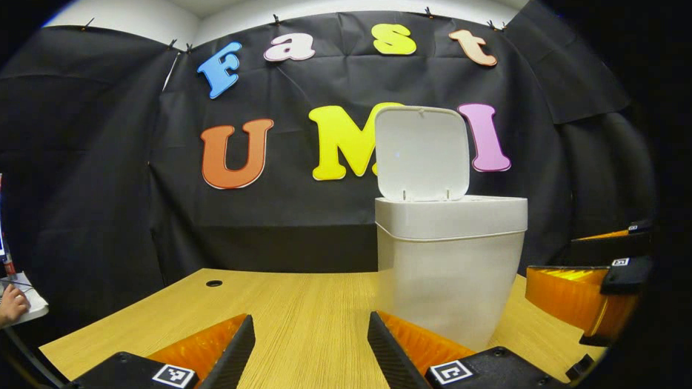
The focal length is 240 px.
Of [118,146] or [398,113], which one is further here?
[118,146]

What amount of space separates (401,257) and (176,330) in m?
0.425

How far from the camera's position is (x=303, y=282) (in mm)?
603

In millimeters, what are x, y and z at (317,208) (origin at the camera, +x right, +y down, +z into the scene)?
(-89, 50, 737)

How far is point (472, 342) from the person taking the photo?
0.240m

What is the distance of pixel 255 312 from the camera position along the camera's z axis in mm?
411

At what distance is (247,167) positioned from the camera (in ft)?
2.483

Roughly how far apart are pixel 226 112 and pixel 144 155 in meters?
0.387

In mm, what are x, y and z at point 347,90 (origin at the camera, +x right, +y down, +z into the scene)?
(16, -421, 775)

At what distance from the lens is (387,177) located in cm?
40.1

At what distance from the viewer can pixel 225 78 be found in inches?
30.68

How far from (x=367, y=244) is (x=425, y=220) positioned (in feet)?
1.686

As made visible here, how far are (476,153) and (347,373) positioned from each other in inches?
30.18

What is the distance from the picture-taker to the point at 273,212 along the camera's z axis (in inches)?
29.06

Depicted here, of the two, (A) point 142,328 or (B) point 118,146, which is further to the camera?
(B) point 118,146

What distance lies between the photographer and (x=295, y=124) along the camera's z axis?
2.555ft

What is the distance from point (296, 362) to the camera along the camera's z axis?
25.6cm

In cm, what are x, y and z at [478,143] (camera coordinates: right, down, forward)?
(45.3, -20.6, 70.0)

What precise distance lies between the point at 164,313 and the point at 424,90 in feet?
3.531

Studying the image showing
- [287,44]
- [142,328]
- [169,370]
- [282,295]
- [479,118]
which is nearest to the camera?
[169,370]

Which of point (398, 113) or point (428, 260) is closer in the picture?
point (428, 260)

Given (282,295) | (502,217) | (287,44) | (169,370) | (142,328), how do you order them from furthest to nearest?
(287,44), (282,295), (142,328), (502,217), (169,370)

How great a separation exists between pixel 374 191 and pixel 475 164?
0.357m
